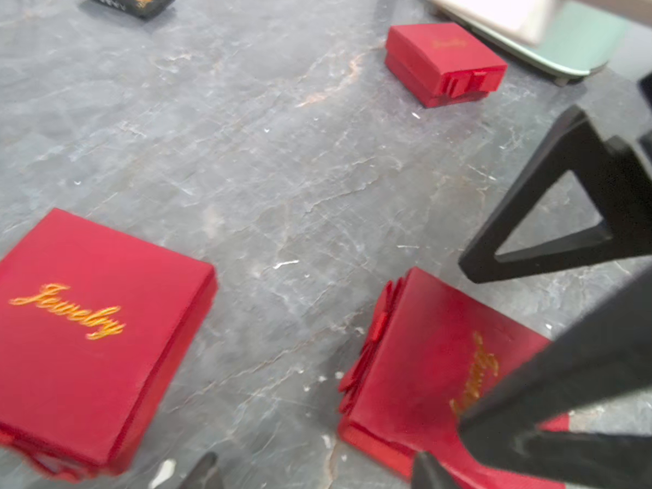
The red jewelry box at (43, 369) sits 0.11 meters from the gripper's fingertips.
